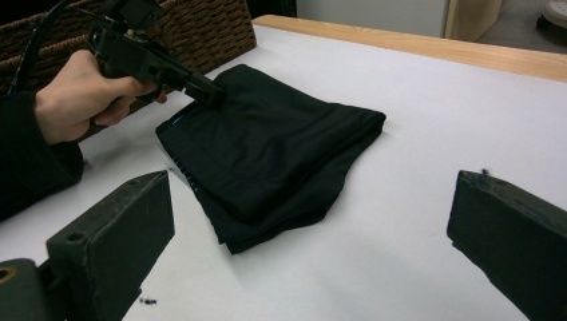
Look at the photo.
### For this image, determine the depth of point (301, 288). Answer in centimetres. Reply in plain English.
Seen from the camera, point (301, 288) lies at a depth of 18.7 centimetres.

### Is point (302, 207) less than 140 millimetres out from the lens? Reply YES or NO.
NO

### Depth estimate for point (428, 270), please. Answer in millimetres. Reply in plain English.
The estimated depth of point (428, 270) from the camera is 178 millimetres.

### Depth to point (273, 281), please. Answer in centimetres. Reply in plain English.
Point (273, 281) is at a depth of 19.5 centimetres.

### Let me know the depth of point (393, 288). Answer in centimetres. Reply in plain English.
The distance from the camera to point (393, 288) is 17.5 centimetres.

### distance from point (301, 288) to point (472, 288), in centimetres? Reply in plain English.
The vector from point (301, 288) to point (472, 288) has a length of 10.0 centimetres.

